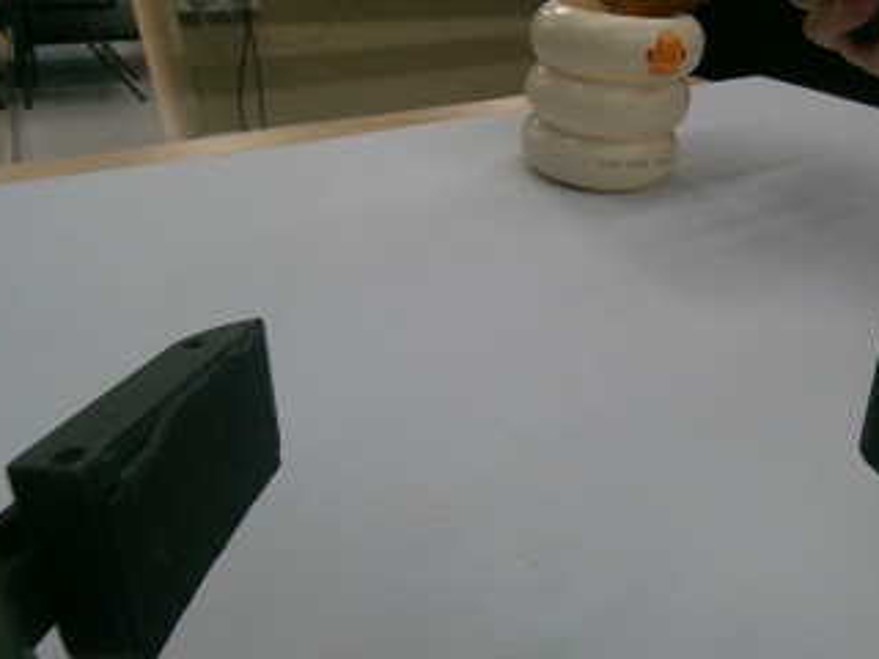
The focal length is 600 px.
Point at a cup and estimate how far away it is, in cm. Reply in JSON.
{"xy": [611, 111], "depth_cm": 34.4}
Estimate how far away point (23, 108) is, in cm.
253.4
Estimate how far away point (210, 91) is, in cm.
139.3
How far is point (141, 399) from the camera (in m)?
0.07
